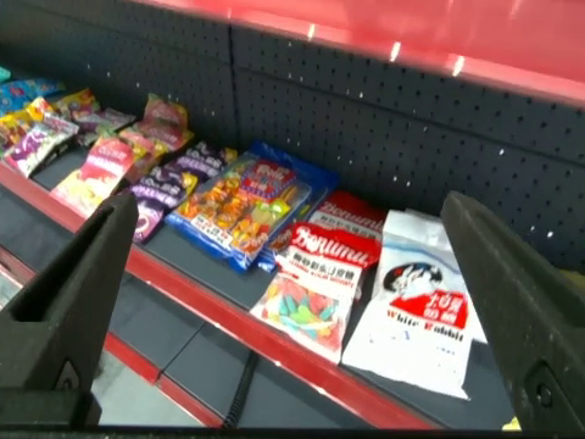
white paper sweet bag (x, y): 417,305
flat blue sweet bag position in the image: 246,201
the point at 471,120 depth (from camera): 53.9 centimeters.
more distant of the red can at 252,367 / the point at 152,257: Red can not found.
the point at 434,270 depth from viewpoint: 53.5 centimeters.
